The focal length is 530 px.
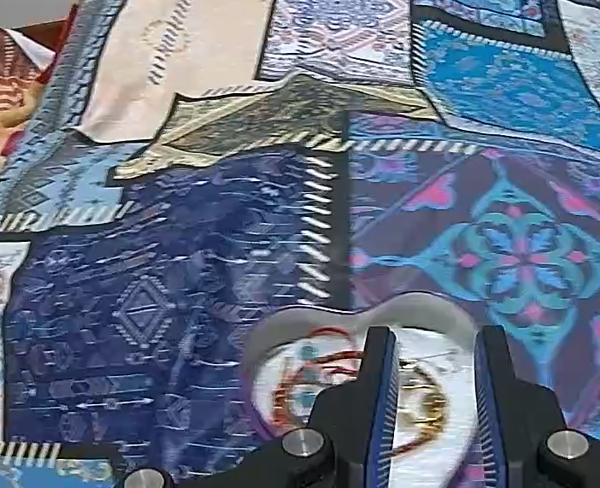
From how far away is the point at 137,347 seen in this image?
0.787 feet

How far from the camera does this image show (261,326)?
0.205 meters

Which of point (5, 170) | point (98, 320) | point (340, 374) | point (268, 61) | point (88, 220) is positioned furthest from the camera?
point (268, 61)

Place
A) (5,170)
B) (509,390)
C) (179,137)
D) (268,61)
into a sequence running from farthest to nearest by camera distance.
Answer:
1. (268,61)
2. (179,137)
3. (5,170)
4. (509,390)

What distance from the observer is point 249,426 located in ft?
0.690

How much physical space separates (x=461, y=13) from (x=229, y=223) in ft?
1.614

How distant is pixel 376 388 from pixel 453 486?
12.2 cm

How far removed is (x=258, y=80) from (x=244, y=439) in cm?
38.1

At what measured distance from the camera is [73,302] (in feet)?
0.878

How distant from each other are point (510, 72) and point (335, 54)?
0.696 ft

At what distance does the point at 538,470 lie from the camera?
7.0 centimetres

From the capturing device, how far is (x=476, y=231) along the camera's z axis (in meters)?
0.273

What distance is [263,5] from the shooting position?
57.7 centimetres

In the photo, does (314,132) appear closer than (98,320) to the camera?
No

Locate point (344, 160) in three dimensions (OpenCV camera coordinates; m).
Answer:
(0.026, -0.050, 0.313)

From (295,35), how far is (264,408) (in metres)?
0.472

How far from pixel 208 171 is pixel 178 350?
0.117 m

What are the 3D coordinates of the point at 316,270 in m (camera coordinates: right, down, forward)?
(0.008, 0.013, 0.263)

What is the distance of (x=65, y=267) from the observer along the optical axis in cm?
29.3

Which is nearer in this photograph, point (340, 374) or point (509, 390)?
point (509, 390)

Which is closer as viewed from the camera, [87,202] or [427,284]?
[427,284]

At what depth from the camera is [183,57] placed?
19.91 inches

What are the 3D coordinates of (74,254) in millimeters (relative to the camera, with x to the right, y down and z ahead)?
(-138, 8, 299)
